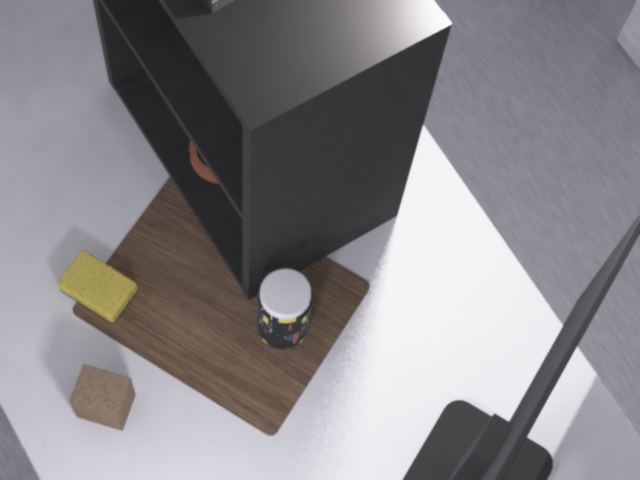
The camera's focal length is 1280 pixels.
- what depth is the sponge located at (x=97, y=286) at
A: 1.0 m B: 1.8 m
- B: 1.8 m
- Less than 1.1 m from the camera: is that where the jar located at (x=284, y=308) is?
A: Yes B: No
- B: No
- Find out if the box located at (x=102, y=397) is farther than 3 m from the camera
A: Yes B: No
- B: No
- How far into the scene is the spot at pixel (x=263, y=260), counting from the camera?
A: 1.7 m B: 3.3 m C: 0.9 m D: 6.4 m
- A: 1.7 m
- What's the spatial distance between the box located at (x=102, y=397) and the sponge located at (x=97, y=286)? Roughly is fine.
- 0.2 m
